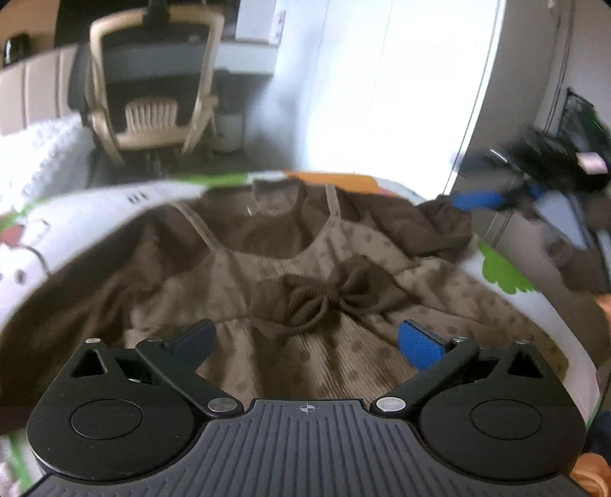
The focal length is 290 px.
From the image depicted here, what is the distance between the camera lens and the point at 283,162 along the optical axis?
1.50 m

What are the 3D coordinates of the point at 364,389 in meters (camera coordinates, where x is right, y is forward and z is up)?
(0.040, 0.192, -0.098)

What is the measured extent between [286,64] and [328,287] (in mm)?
1440

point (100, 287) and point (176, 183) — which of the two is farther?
point (176, 183)

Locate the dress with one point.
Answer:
[290,268]

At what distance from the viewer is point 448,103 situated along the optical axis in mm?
643

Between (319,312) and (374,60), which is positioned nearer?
(319,312)

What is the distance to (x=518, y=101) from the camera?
630 millimetres

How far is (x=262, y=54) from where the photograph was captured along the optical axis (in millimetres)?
1251

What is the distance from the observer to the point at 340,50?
0.92 m

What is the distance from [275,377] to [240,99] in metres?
1.98

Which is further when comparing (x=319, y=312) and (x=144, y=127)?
(x=144, y=127)

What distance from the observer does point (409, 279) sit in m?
0.28

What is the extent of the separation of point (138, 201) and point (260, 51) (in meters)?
1.39

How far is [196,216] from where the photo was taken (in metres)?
0.30

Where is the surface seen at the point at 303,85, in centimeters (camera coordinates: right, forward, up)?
(-2.9, 117.7, 80.9)

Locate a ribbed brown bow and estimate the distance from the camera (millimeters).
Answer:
(324,298), 241 millimeters

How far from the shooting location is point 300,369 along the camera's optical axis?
20.1 centimetres

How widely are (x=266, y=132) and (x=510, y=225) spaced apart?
1.42 meters
